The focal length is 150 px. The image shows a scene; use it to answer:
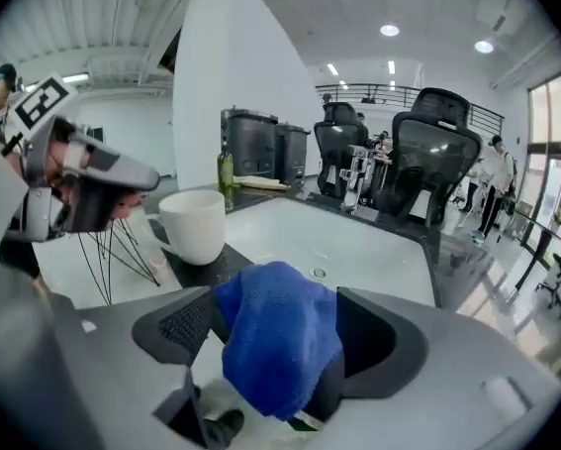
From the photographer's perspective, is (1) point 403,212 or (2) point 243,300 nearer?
(2) point 243,300

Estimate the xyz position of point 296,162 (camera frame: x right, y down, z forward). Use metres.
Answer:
(0.216, -0.841, 1.891)

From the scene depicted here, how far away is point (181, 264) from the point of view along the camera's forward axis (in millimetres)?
182

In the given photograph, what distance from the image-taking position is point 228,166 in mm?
496

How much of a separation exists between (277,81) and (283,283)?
2.932 metres

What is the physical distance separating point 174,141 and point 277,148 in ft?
4.091

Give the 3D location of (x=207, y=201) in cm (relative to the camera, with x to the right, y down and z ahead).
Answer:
(-10.3, -3.2, 19.4)

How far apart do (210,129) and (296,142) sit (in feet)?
3.635

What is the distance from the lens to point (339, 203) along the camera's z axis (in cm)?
46.9

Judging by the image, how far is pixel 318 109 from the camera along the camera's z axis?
2.979m

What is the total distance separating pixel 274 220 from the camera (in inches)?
13.87

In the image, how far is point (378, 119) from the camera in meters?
4.036

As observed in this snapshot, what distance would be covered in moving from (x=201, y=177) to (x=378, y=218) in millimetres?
1973

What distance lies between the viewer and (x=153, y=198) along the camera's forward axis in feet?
1.261

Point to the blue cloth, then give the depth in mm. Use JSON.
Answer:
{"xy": [281, 347], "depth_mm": 82}

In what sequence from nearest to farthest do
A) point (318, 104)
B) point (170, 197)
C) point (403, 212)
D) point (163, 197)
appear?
point (170, 197) → point (163, 197) → point (403, 212) → point (318, 104)

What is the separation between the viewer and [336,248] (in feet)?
0.904

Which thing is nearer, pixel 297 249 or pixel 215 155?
pixel 297 249
